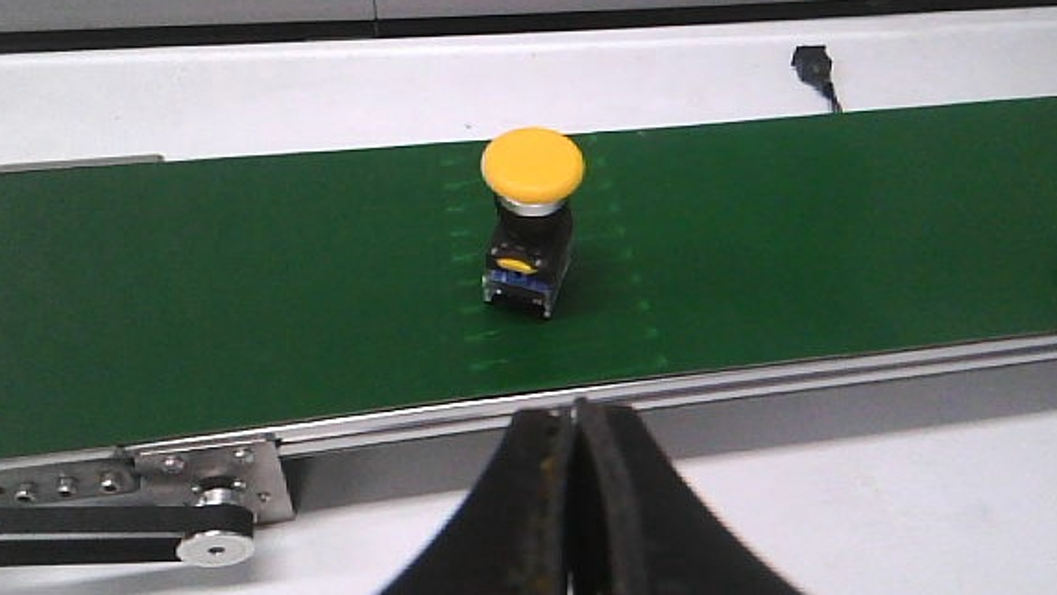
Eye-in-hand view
the yellow button at pixel (533, 165) physical width - 36 millimetres
the yellow button at pixel (533, 165) z distance from camera - 323 millimetres
Euclidean the yellow button at pixel (533, 165)–the small black connector at pixel (812, 60) - 344 millimetres
the small black connector at pixel (812, 60) depth (from camera) - 602 millimetres
